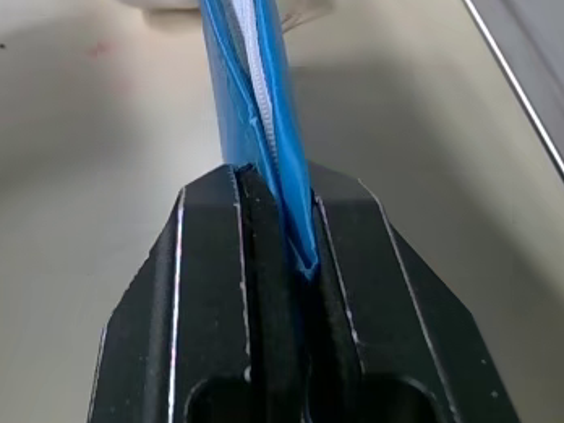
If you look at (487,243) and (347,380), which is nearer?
(347,380)

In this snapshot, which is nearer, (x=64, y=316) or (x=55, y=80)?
(x=64, y=316)

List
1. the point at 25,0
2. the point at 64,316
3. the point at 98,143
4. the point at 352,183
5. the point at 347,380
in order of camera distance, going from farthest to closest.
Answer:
1. the point at 25,0
2. the point at 98,143
3. the point at 64,316
4. the point at 352,183
5. the point at 347,380

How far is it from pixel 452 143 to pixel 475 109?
0.018 metres

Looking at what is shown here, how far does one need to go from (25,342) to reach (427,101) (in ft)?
0.482

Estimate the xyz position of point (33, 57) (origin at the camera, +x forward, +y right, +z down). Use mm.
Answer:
(267, -111, -68)

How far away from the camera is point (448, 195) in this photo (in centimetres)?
18.9

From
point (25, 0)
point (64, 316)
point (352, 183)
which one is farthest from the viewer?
point (25, 0)

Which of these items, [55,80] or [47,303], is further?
[55,80]

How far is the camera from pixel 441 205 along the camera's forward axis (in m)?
0.187

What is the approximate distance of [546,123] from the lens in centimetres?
19.8

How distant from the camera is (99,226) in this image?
0.633ft

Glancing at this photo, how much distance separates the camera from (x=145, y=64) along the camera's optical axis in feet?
0.825

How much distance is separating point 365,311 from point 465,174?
0.453 ft

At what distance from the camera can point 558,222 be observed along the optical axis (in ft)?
0.589

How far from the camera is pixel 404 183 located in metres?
0.193

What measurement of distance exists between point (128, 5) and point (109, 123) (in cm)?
8.9

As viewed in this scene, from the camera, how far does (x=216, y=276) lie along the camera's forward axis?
66 mm

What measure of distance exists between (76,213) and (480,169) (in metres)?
0.124

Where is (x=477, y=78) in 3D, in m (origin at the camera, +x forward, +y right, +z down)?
(0.224, 0.066, -0.046)

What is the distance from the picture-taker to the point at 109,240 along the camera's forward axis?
0.189 m

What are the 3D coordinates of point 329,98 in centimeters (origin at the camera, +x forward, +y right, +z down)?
(22.2, 1.6, -4.0)
